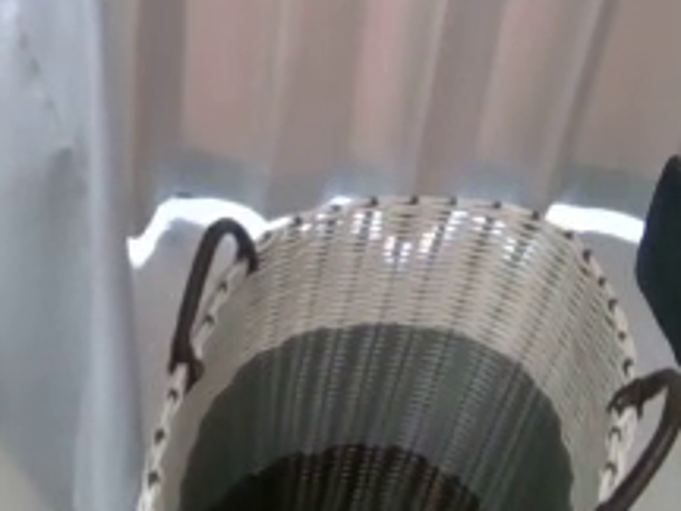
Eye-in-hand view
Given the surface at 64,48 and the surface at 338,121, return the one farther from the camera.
the surface at 338,121

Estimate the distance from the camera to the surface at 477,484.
around 113.7 centimeters

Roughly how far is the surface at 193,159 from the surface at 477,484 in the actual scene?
around 68.0 centimeters

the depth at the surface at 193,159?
around 155.0 centimeters

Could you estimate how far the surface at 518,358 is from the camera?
around 106.4 centimeters

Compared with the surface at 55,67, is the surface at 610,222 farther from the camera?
yes

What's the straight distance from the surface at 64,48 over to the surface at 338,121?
around 107.7 centimeters

